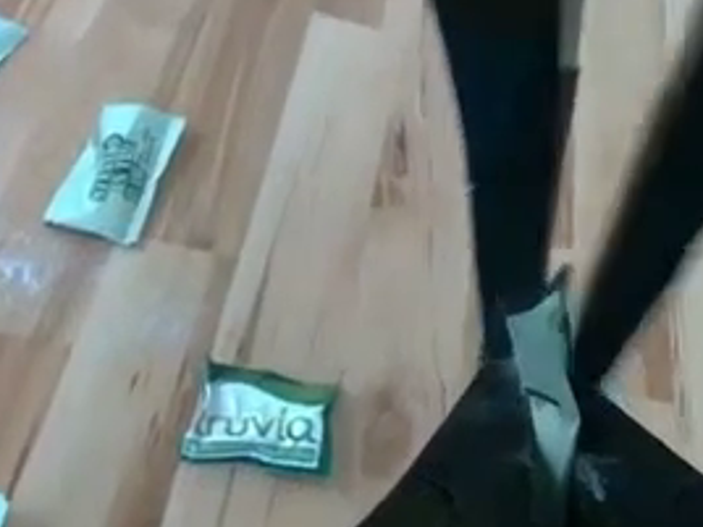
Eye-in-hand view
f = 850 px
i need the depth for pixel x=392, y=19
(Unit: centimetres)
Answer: 41.3 centimetres
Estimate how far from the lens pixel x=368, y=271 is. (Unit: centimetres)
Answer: 33.1 centimetres
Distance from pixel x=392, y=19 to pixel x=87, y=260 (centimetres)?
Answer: 19.0 centimetres
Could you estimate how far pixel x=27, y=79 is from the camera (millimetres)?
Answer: 353 millimetres
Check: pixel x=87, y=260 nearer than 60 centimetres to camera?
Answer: Yes
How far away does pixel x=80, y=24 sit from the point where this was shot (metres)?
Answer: 0.375 metres
